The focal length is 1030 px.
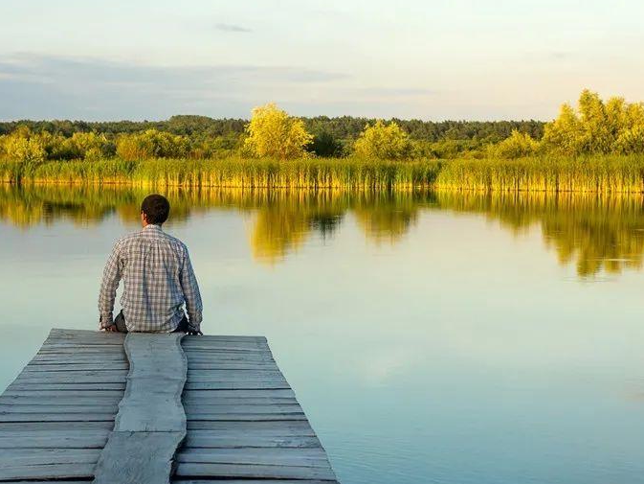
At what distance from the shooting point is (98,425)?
4.51 metres

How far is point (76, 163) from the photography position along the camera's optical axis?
47.0m

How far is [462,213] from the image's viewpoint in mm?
28192

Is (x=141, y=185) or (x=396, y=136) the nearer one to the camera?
(x=141, y=185)

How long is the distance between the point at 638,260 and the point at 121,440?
1435cm

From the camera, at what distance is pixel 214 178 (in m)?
42.8

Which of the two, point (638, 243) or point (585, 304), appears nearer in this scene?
point (585, 304)

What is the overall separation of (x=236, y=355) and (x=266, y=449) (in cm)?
220

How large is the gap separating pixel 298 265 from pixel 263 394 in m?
10.7

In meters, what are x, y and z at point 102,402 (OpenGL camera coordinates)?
(-1.06, -0.77, -4.95)

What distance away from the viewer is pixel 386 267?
52.3 feet

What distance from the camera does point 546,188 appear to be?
3774 cm

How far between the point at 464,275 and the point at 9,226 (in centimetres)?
1160

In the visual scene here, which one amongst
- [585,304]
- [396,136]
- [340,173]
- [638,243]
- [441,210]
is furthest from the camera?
[396,136]

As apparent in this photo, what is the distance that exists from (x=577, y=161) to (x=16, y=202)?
19094 millimetres

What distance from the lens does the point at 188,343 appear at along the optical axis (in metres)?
6.59

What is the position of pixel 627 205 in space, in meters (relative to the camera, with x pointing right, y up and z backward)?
(8.98, 1.07, -30.90)

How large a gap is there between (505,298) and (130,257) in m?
7.41

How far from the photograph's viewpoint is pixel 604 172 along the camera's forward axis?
35.7 meters

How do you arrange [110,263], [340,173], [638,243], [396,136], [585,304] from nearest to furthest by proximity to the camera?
[110,263]
[585,304]
[638,243]
[340,173]
[396,136]

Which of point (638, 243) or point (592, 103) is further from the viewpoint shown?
point (592, 103)

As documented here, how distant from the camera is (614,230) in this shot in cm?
2227

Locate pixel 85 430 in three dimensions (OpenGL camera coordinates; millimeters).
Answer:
(-1018, -812, -4402)
